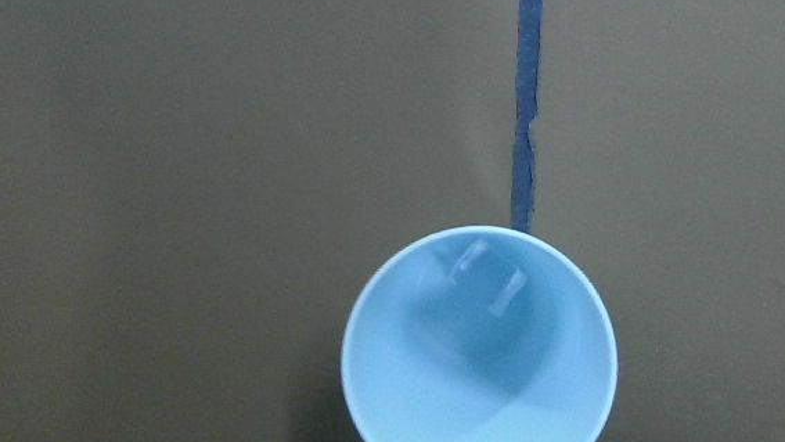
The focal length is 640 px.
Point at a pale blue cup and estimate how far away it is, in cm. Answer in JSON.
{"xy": [481, 363], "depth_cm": 25.3}
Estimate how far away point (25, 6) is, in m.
0.262
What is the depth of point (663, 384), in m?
0.261
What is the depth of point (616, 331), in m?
0.261
